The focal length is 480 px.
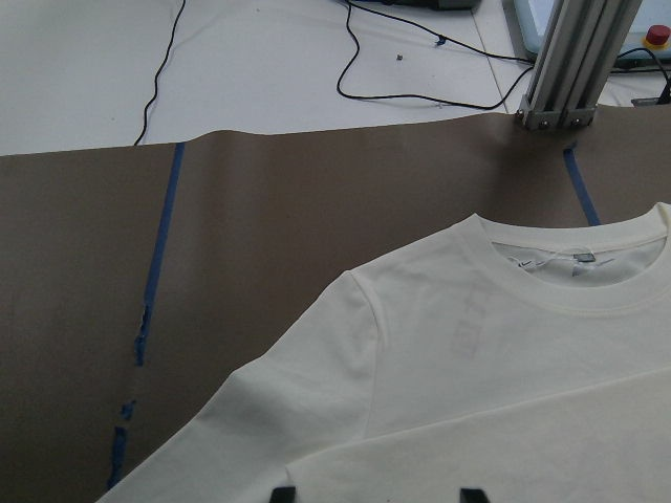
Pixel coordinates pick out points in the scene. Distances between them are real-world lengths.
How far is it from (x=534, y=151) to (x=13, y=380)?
1.675 ft

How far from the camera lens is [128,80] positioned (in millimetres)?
783

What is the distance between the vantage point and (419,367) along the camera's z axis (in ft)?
1.208

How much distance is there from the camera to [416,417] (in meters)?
0.346

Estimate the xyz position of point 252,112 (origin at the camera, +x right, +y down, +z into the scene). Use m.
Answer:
(-0.125, -0.203, 0.714)

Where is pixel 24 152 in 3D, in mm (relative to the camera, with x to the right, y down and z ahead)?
(-455, -142, 704)

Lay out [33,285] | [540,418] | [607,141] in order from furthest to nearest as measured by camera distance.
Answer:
1. [607,141]
2. [33,285]
3. [540,418]

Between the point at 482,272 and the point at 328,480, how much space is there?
205mm

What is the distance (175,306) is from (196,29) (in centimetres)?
62.4

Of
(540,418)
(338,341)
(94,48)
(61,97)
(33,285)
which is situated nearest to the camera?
(540,418)

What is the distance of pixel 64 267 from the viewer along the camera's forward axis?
17.66 inches

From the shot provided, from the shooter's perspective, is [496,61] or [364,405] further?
[496,61]

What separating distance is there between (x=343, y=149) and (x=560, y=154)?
8.54 inches

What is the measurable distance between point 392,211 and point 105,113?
52.2 cm

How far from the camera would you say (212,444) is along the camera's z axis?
13.71 inches

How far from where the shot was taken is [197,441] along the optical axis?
13.79 inches

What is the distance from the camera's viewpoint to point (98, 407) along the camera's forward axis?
37.1 cm

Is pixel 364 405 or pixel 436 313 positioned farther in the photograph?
pixel 436 313

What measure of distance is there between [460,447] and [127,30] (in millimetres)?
880

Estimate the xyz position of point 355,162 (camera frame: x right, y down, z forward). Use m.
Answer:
(0.020, -0.089, 0.496)

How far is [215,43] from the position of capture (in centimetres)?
82.3

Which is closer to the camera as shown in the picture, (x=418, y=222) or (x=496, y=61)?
(x=418, y=222)

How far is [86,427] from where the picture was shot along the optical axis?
1.190 ft
